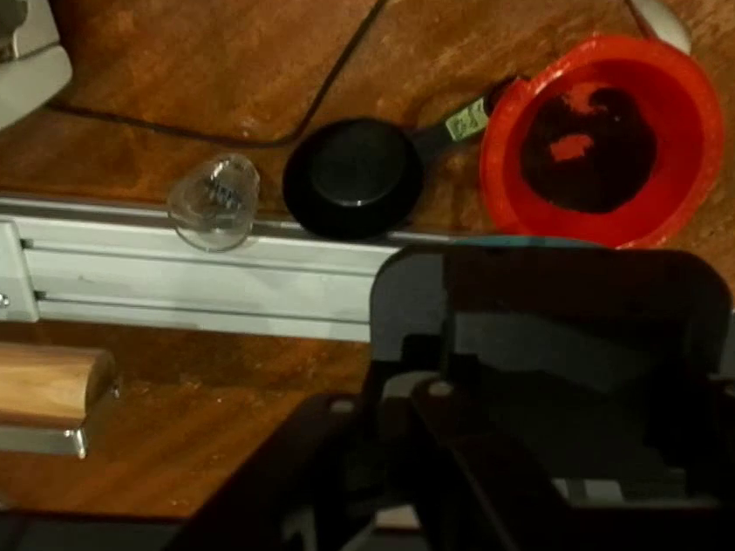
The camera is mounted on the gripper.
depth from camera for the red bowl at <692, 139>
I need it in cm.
38.3 centimetres.

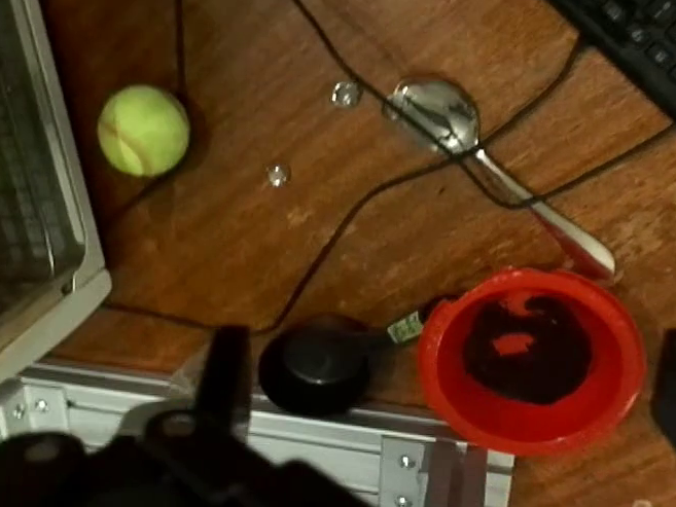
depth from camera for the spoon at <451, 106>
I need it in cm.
50.5 centimetres.

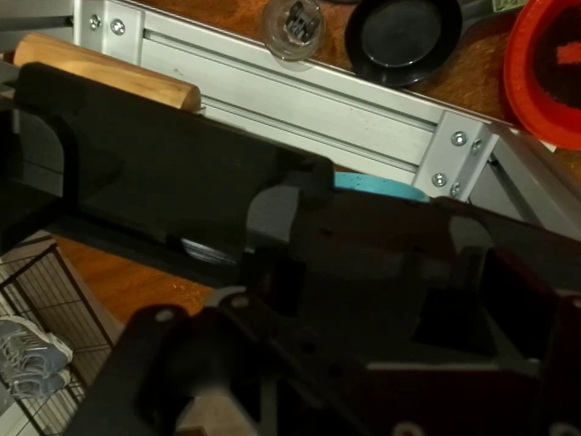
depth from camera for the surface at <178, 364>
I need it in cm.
10.9 centimetres.

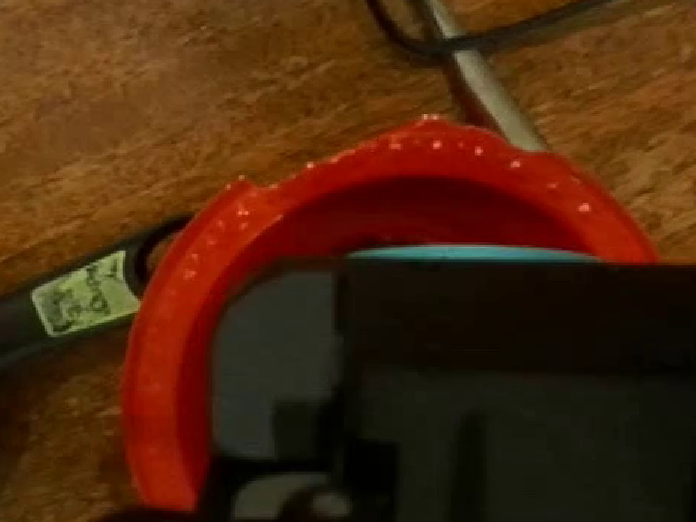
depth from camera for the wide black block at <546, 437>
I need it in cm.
14.4 centimetres.

